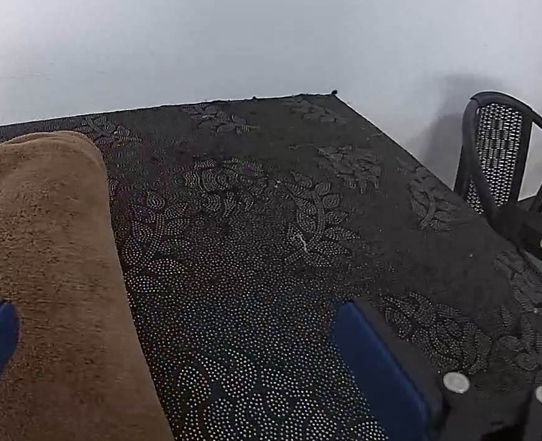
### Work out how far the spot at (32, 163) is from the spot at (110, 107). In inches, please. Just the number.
12.6

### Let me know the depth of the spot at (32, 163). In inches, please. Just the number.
9.1

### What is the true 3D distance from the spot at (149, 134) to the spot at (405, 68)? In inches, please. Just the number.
21.3

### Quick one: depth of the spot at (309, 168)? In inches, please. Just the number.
18.1

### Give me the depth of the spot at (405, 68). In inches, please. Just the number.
28.2

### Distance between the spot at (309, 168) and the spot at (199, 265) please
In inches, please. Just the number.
8.3

